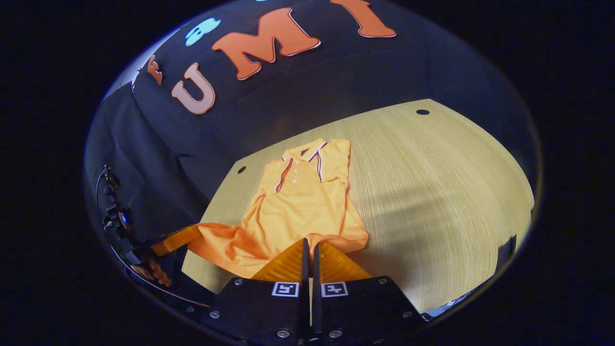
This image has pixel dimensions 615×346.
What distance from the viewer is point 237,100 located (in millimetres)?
538

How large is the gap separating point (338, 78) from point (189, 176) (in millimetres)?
936

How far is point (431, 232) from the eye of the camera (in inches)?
6.74

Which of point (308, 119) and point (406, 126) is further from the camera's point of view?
point (308, 119)

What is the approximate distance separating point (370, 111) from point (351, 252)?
0.612 m

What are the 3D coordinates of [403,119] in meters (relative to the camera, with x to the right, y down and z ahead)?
(0.324, -0.221, 0.425)

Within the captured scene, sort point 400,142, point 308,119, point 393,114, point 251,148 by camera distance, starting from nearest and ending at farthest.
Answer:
1. point 400,142
2. point 393,114
3. point 308,119
4. point 251,148

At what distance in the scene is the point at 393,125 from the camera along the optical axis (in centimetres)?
42.8

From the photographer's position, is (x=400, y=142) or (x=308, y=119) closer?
(x=400, y=142)

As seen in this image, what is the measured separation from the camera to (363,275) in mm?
79

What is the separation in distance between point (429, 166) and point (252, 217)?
446 millimetres

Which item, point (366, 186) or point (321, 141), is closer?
point (366, 186)

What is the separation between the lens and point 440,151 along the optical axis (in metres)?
0.265

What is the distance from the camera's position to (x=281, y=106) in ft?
1.903

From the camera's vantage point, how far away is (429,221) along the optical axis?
18.6 centimetres

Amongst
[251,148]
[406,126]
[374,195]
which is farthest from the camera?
[251,148]

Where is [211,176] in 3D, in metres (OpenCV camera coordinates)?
(-0.552, -0.001, 0.760)

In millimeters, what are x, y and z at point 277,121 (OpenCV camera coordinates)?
(-136, -279, 639)

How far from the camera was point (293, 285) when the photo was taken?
0.065 metres

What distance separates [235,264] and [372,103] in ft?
2.378

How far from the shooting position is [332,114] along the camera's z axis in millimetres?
602

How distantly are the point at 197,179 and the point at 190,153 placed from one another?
0.608ft

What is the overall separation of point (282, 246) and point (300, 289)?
0.235m
